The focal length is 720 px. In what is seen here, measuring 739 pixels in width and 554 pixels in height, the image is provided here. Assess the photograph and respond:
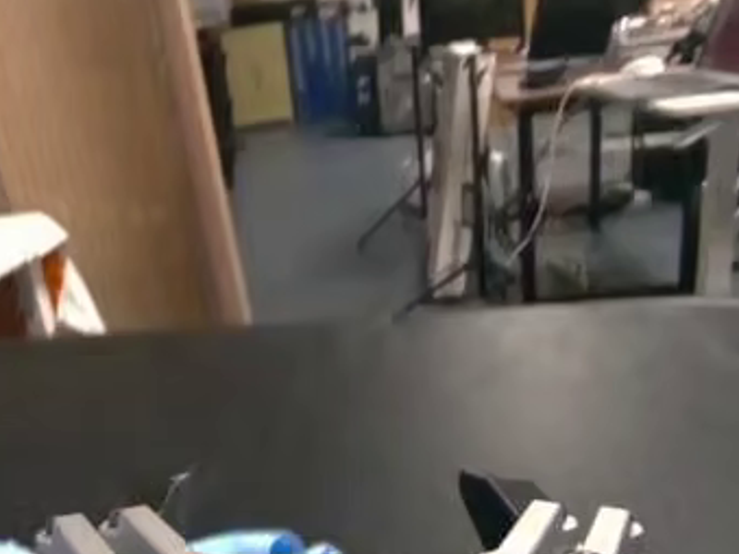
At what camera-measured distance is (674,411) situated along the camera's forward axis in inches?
18.12

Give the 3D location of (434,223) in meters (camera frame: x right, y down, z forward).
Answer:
(0.242, -0.202, 2.824)

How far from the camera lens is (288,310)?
9.416ft

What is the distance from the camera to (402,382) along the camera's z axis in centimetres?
52.4

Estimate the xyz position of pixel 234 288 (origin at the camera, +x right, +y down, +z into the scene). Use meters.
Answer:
(-0.319, 0.029, 1.657)

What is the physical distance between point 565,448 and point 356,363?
0.183m

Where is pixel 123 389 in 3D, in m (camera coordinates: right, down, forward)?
(-0.199, 0.090, 0.558)

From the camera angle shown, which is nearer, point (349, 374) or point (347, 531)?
point (347, 531)

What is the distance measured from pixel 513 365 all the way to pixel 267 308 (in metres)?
2.453

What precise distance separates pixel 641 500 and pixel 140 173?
1797mm

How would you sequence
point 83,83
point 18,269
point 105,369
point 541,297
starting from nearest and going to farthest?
point 105,369
point 18,269
point 83,83
point 541,297

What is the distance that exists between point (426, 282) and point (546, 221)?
0.852 metres

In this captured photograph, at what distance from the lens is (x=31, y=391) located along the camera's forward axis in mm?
570

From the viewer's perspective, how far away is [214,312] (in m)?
2.157

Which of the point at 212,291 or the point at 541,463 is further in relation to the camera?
the point at 212,291

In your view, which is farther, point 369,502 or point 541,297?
point 541,297

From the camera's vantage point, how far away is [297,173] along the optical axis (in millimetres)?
5197

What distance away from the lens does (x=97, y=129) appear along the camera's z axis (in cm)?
187.1

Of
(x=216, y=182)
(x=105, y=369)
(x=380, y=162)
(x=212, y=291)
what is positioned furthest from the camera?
(x=380, y=162)

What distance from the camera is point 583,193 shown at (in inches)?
148.63

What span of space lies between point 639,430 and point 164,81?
68.84 inches

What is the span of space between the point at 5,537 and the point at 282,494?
6.60 inches

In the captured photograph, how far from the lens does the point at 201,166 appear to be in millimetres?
1676
